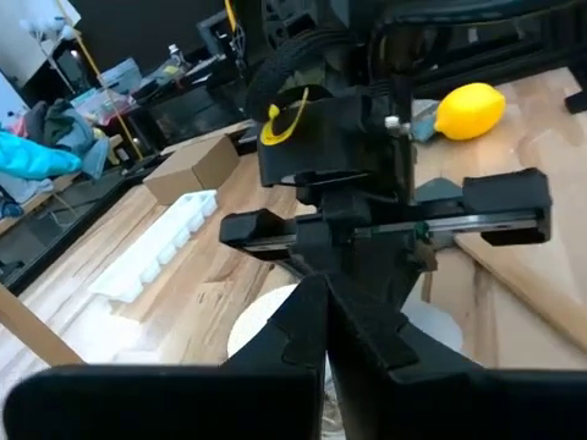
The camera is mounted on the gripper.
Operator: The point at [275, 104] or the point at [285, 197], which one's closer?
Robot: Should be the point at [275, 104].
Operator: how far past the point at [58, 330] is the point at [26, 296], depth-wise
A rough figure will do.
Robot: 12 cm more distance.
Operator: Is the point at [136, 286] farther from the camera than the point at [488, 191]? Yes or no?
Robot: Yes.
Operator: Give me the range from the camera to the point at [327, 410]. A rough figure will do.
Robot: The depth is 23 cm.
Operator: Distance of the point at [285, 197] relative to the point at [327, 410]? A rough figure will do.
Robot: approx 28 cm
